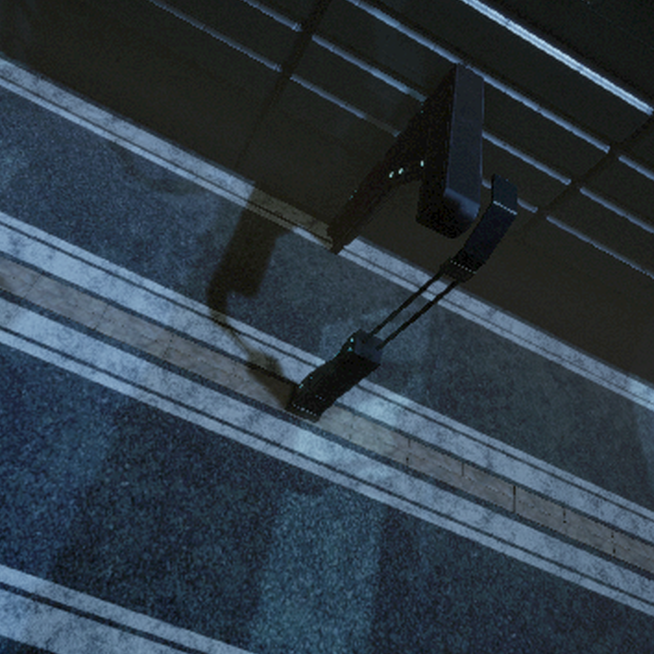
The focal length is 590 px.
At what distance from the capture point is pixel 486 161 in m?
11.5

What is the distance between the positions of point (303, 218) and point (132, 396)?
19.2 ft

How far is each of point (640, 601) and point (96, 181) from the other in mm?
13676

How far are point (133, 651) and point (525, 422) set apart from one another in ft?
29.8

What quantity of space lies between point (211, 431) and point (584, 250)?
28.4ft

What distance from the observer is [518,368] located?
47.3ft

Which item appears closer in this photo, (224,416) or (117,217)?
(224,416)

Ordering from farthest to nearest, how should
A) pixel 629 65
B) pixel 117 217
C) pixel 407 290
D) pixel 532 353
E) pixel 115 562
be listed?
1. pixel 532 353
2. pixel 407 290
3. pixel 117 217
4. pixel 629 65
5. pixel 115 562

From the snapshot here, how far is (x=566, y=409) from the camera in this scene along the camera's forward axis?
47.6ft

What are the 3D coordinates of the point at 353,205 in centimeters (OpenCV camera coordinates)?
(56, -267, 1269)

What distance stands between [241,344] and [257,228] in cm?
292

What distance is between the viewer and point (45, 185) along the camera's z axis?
10760 millimetres

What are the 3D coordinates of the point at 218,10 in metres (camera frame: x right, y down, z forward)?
(-1.94, -5.67, 9.89)

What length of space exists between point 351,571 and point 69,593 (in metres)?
4.37

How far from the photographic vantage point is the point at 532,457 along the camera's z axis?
13304mm

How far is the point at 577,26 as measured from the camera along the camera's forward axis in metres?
9.33

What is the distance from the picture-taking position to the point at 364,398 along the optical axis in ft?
39.2

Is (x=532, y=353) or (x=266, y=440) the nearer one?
(x=266, y=440)

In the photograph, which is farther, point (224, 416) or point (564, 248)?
point (564, 248)

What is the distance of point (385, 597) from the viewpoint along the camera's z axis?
33.8 ft

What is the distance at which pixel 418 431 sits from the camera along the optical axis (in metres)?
12.2

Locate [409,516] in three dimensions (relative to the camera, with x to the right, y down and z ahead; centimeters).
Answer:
(145, 334, 1122)

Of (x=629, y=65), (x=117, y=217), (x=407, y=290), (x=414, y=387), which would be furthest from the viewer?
(x=407, y=290)
